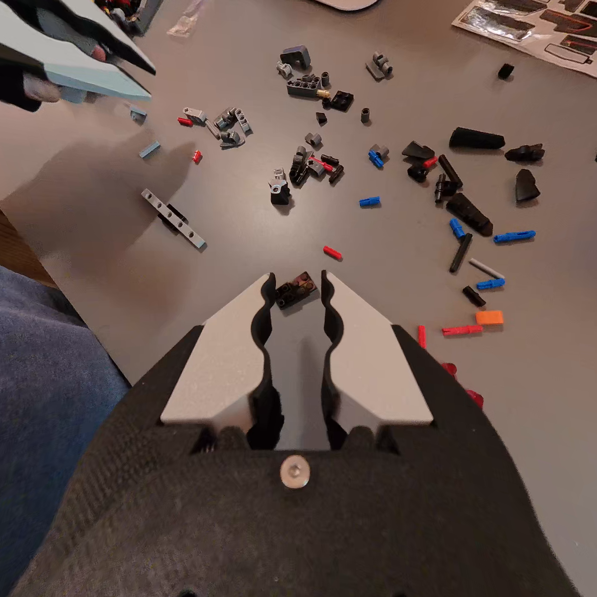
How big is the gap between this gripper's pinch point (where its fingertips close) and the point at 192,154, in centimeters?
19.1

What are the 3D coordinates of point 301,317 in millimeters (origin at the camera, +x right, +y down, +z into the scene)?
(2, 14, 192)

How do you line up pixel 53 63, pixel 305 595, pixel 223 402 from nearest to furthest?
pixel 305 595 < pixel 223 402 < pixel 53 63

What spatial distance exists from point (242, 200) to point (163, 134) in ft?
0.412

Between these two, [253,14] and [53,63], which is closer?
[53,63]

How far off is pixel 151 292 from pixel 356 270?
17.6 centimetres

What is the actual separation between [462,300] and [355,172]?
0.133 meters

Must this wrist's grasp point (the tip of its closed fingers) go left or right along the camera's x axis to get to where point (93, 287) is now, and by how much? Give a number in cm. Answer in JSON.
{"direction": "left", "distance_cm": 18.9}

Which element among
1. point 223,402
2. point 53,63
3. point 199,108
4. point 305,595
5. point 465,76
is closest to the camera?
point 305,595

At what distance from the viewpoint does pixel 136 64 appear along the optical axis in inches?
8.15

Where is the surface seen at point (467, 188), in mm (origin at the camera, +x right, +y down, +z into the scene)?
(131, -85, 193)

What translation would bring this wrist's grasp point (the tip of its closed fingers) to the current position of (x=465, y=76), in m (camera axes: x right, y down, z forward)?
(0.143, -0.177, 0.064)

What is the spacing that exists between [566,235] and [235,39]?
364 mm

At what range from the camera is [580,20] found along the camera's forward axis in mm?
209

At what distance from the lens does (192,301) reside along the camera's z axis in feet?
0.691

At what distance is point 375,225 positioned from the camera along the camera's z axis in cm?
19.9

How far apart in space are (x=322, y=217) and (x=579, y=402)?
206 millimetres

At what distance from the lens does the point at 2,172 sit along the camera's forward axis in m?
0.287

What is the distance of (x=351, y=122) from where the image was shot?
226 millimetres

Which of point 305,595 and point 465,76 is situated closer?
point 305,595

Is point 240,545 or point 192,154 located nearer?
point 240,545

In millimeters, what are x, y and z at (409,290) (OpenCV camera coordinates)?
(81, -6, 183)

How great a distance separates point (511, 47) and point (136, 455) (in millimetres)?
369

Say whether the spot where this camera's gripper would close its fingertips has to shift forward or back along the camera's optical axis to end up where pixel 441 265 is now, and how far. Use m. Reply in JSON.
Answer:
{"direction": "forward", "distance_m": 0.031}

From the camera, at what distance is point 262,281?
0.121 m

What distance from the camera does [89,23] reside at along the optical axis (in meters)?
0.182

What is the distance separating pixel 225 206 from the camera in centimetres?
22.7
